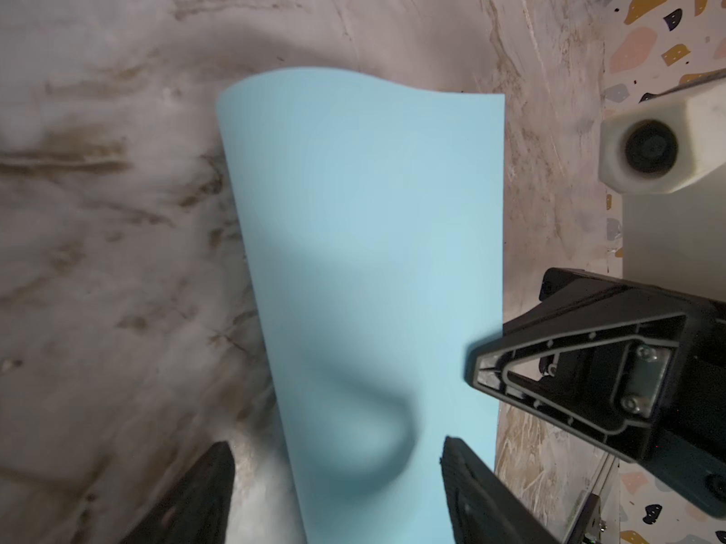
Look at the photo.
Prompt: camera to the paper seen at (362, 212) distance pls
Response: 9.3 cm.

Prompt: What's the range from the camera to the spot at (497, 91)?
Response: The spot at (497, 91) sits about 25.4 cm away.

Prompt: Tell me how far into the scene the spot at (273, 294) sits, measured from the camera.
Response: It's roughly 9.4 cm from the lens.

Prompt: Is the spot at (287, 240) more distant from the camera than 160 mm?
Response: Nope

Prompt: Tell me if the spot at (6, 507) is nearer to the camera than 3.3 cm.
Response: Nope

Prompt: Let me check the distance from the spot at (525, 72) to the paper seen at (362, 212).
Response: Somewhere around 29.0 cm.

